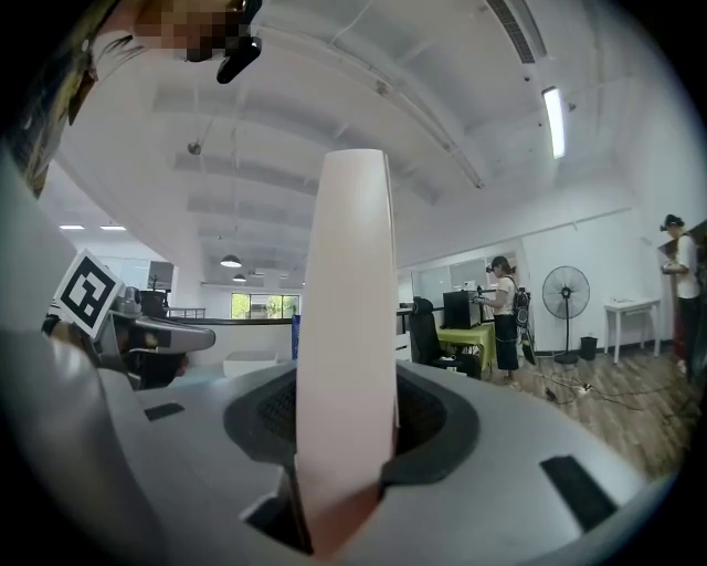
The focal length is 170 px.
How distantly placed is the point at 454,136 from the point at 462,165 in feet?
2.107

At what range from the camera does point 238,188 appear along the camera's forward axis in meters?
3.013

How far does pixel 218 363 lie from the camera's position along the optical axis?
0.728 m

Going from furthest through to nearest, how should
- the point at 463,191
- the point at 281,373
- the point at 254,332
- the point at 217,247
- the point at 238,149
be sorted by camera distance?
the point at 217,247 > the point at 463,191 > the point at 238,149 > the point at 254,332 > the point at 281,373

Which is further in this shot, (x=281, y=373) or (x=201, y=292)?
(x=201, y=292)

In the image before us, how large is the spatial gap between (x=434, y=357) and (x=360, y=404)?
173.4cm

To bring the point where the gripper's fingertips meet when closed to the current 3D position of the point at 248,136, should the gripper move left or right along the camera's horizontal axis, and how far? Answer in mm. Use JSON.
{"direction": "left", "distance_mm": 1672}

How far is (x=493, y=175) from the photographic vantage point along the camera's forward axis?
2.324 meters

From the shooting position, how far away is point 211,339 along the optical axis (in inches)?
7.24

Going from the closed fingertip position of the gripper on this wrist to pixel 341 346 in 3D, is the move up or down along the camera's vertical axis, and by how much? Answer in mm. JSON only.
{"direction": "up", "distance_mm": 21}

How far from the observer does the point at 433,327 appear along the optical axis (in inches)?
63.79

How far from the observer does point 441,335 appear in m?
1.713

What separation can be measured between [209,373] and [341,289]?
1002mm

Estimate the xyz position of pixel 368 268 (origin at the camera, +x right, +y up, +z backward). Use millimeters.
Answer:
(7, 5, -85)

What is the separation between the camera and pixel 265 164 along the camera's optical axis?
8.552ft

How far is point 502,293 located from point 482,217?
2.083 metres

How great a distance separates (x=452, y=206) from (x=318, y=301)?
13.803 feet

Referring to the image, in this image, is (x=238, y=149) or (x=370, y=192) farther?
(x=238, y=149)

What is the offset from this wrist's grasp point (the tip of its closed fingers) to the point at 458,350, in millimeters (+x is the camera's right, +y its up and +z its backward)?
(1124, -718, -1418)

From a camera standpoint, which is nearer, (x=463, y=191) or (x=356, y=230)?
(x=356, y=230)

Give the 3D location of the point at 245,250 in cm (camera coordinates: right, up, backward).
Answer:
(-386.8, 100.9, -531.6)

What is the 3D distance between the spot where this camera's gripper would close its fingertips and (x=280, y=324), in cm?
100.2

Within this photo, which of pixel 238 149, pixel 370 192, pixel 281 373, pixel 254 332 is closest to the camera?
pixel 281 373

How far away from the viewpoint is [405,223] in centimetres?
429.8

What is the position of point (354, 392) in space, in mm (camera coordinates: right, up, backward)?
(0, -55, -71)

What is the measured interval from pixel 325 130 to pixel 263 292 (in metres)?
5.423

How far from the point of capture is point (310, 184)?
3.316 m
